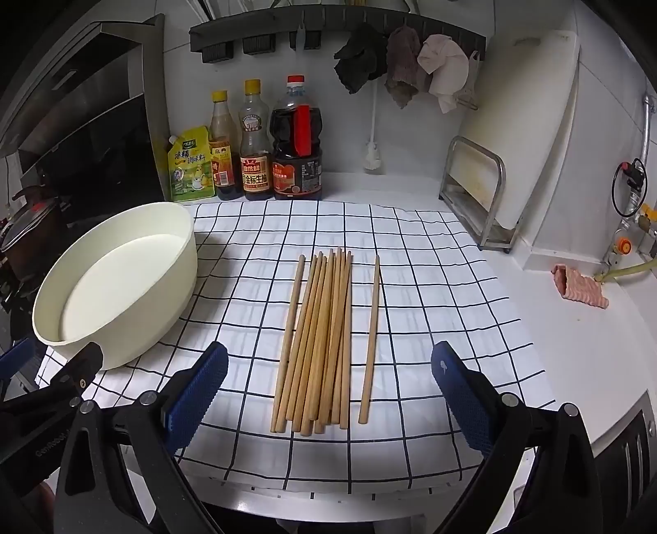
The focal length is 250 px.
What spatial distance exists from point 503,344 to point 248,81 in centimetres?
58.5

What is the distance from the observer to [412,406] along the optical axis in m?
0.202

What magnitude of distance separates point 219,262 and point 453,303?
0.330 meters

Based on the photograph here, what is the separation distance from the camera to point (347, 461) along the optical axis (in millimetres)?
164

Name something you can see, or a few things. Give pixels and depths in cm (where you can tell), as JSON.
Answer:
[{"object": "black grid", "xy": [411, 288], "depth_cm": 31.9}, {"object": "white counter", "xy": [554, 329]}, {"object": "yellow seasoning pouch", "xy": [191, 169], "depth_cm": 49.6}]

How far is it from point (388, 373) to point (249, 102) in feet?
1.655

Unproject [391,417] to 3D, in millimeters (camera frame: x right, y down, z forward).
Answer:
(55, 121, 196)

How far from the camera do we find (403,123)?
17.89 inches

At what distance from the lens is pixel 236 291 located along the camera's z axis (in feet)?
1.007

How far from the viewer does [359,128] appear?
469 millimetres

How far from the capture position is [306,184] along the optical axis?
46.1cm

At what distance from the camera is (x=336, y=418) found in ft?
0.638

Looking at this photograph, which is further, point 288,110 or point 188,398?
point 288,110

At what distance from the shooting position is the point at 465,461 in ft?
0.497

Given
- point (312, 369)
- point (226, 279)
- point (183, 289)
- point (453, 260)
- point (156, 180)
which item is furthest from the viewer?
point (156, 180)

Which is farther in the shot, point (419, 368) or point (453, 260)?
point (453, 260)

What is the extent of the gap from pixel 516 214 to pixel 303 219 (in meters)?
0.360

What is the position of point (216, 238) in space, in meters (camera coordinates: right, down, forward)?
(-0.195, -0.073, 0.398)
